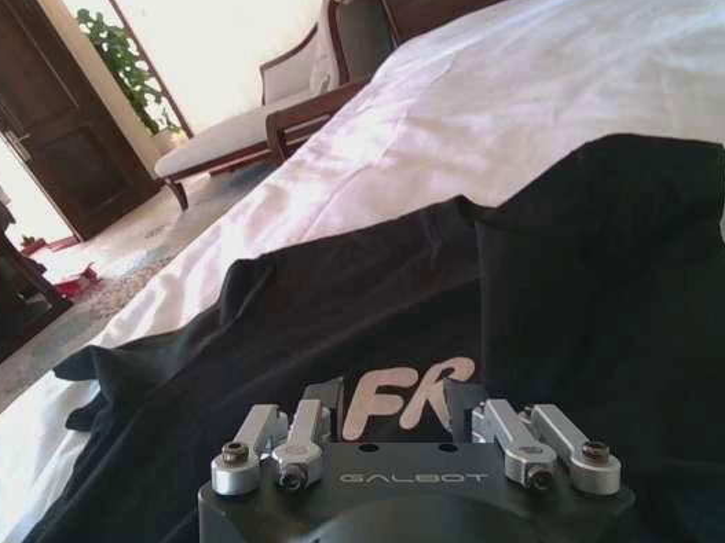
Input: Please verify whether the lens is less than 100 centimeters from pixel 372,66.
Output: No
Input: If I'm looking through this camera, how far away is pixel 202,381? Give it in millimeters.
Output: 362 millimeters
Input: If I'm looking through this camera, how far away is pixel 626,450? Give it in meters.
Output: 0.204 meters
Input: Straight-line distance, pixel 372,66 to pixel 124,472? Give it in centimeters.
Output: 307.0 centimeters
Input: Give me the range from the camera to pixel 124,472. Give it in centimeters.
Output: 30.5 centimeters
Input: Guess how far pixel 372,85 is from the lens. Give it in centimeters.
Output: 121.4 centimeters
